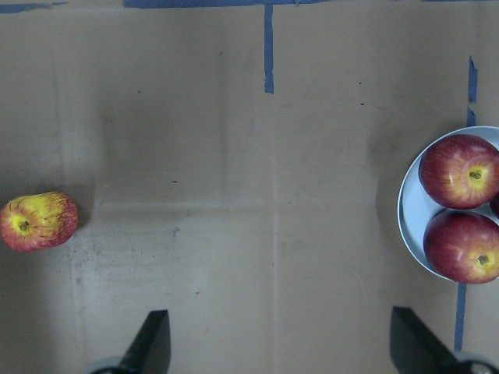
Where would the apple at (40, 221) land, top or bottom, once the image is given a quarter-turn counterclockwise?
bottom
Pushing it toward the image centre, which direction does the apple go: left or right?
right
